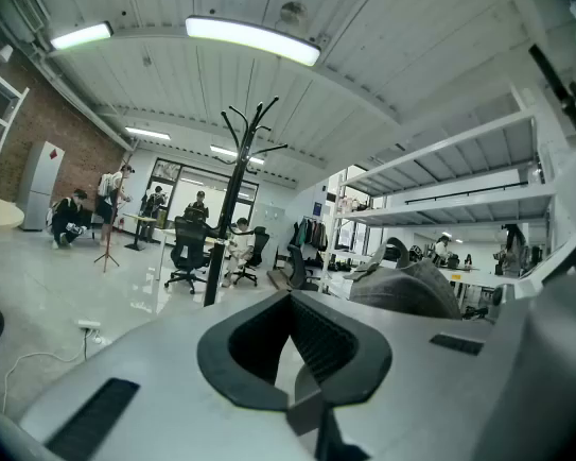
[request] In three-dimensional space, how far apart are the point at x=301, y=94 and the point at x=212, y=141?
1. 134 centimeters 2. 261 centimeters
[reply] 2
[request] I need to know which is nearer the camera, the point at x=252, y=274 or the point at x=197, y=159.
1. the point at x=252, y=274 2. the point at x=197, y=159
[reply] 1
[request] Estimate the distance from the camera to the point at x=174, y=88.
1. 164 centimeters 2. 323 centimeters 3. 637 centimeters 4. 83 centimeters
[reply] 1
